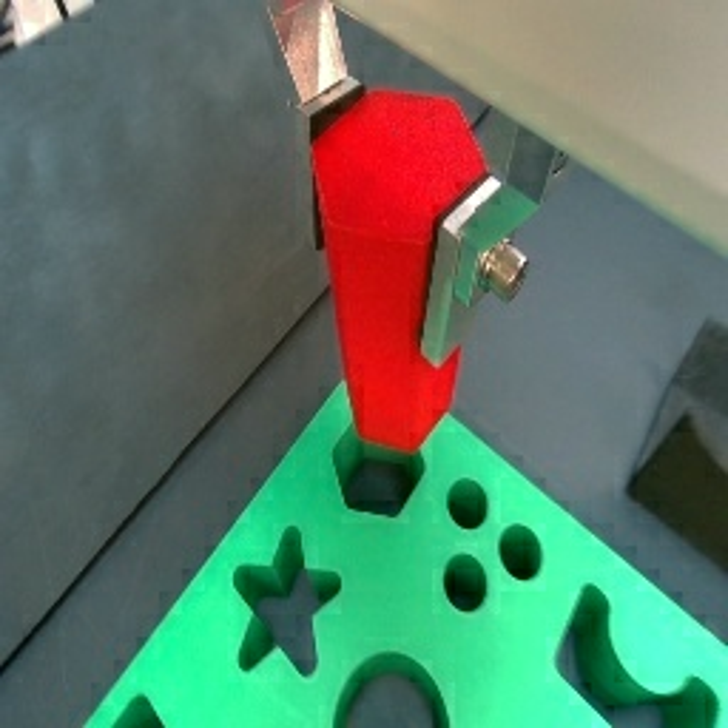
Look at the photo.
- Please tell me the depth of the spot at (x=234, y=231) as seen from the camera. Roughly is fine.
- Depth: 0.33 meters.
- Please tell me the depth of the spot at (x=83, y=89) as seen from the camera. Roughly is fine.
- Depth: 0.27 meters.
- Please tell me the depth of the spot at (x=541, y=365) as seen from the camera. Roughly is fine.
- Depth: 0.33 meters.
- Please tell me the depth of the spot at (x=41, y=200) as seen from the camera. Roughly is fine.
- Depth: 0.26 meters.
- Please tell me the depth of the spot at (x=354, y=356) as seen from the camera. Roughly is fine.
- Depth: 0.15 meters.
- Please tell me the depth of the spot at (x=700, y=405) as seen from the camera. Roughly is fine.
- Depth: 0.30 meters.
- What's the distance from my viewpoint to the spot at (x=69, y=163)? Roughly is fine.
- I'd estimate 0.27 meters.
